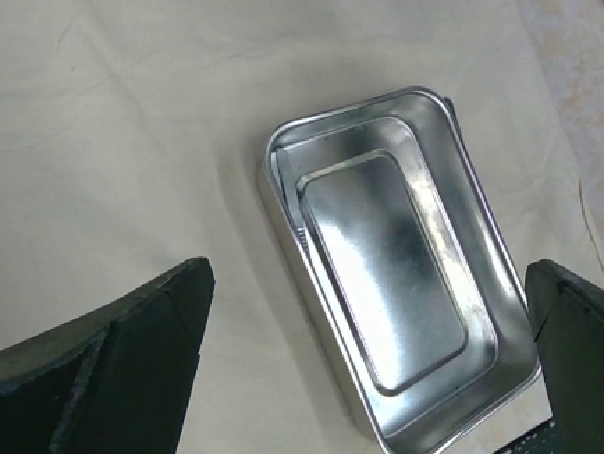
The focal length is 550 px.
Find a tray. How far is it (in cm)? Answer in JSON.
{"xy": [391, 241], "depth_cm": 42.2}
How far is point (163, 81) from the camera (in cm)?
36.5
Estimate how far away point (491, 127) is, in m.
0.496
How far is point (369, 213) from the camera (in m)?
0.419
